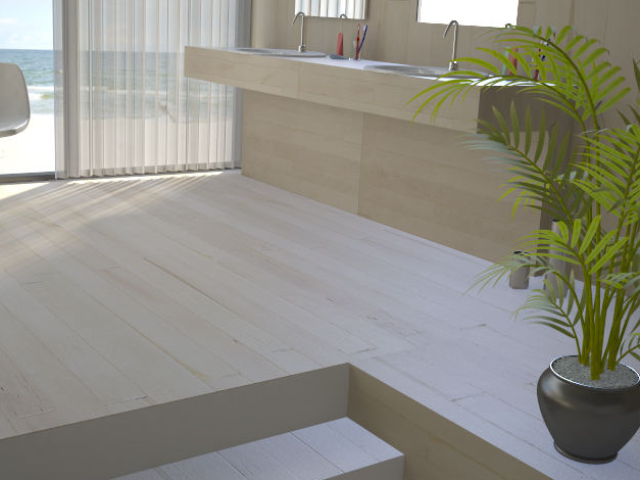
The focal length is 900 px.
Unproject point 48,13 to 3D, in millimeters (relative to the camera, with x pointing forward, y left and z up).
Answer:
(14426, 4321, 3602)

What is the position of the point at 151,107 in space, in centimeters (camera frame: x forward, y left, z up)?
(523, 97, 76)

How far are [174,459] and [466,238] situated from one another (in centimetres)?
197

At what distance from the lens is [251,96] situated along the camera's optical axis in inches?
212

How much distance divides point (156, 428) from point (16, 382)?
410mm

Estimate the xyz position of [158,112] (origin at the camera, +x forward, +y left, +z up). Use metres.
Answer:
(5.28, 0.94, 0.74)

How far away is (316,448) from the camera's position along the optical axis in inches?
98.7

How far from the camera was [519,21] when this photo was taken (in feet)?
12.4

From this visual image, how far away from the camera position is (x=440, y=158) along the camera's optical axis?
4056 mm

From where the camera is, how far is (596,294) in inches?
80.8

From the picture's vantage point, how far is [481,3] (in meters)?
3.94

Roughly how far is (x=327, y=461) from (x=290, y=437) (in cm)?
16

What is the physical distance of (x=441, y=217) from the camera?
13.4 feet

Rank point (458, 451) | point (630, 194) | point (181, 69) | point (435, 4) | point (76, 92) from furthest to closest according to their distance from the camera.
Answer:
point (181, 69), point (76, 92), point (435, 4), point (458, 451), point (630, 194)

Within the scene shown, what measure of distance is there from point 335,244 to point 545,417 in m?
1.99

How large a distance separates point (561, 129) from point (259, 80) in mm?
1630

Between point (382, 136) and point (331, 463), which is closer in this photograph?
point (331, 463)

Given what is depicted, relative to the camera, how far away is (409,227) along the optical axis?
14.1ft

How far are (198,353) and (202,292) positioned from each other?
0.59 meters

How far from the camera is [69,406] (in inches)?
90.7

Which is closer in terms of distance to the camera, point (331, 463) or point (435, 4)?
point (331, 463)

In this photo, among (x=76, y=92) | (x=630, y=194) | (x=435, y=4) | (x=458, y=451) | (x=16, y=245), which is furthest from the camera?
(x=76, y=92)
